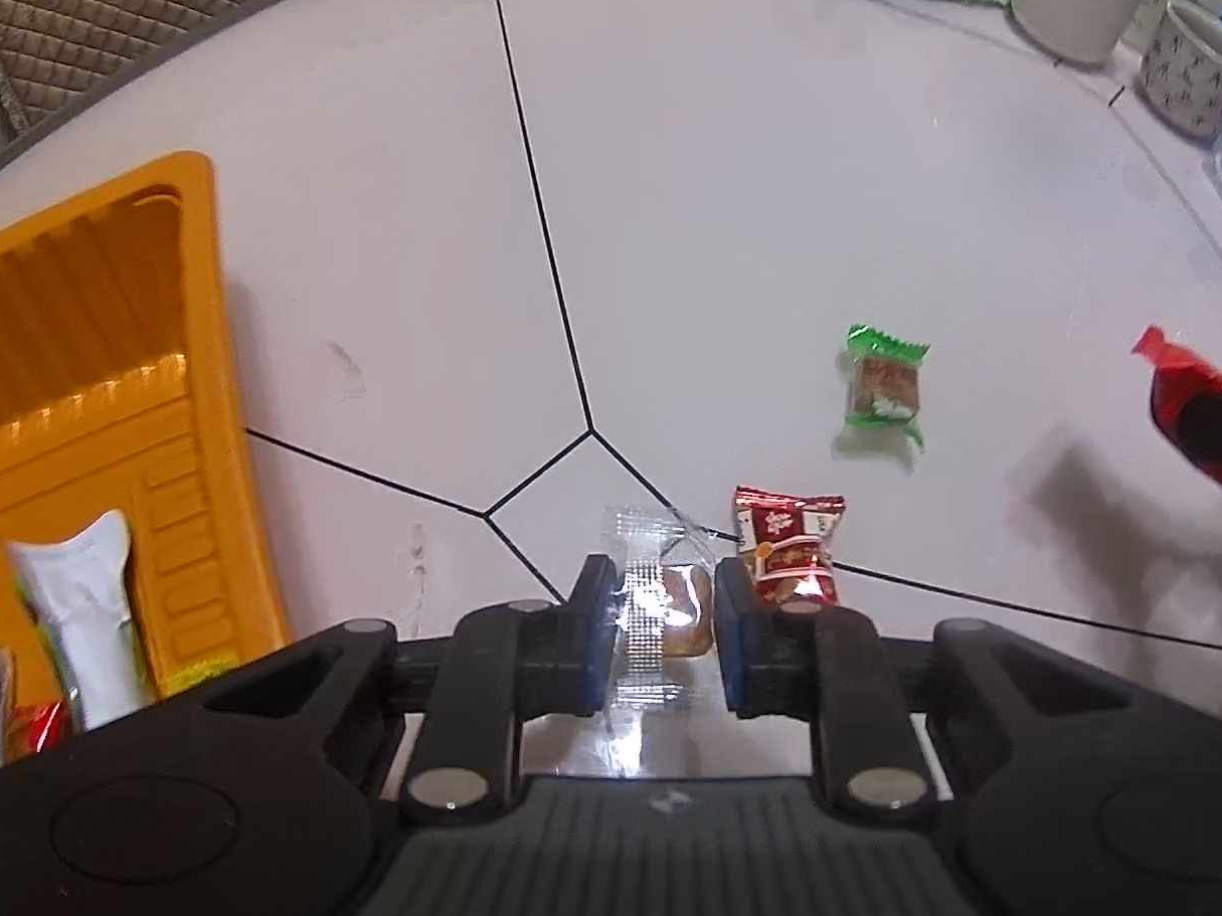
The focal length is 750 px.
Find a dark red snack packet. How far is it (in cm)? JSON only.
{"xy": [790, 555], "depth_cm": 21.1}
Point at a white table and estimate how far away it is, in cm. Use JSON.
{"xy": [790, 178], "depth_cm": 31.6}
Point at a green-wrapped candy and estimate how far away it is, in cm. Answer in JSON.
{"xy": [882, 391], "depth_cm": 24.3}
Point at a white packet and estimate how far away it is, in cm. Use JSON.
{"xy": [85, 620], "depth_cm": 15.9}
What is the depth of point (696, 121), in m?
0.330
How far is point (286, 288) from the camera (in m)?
0.257
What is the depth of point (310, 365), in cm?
24.2
